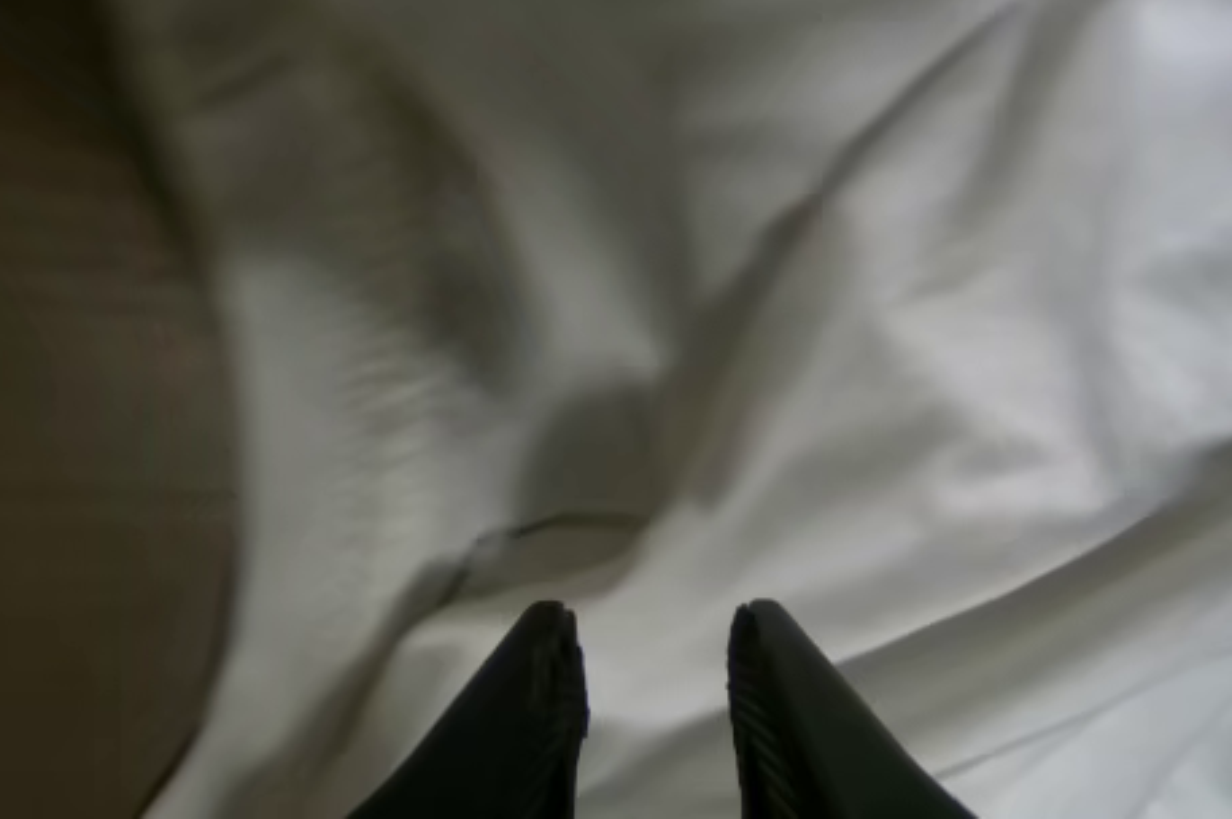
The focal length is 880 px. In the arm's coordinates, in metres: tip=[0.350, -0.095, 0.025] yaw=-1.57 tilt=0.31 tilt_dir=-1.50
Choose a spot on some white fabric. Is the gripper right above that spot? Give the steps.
White fabric: at (869, 211)
Where the gripper would land: (581, 478)
Gap right in the picture ≈ 0.041 m
Gap up in the picture ≈ 0.036 m
Picture right, in the arm's axes = (cos(yaw), sin(yaw)) = (cos(-1.57), sin(-1.57)) = (0.001, -1.000)
Picture up, in the arm's axes = (-sin(yaw), cos(yaw)) = (1.000, 0.001)
Move = gap right × picture right + gap up × picture up = 0.041 × (0.001, -1.000) + 0.036 × (1.000, 0.001) = (0.036, -0.041) m
Target = tip + move = (0.350, -0.095) + (0.036, -0.041) = (0.386, -0.136) m
Length of the move = √(0.036² + (-0.041)²) = 0.055 m
Lined up (within 0.02 m)? 0.055 ≥ 0.02, so no
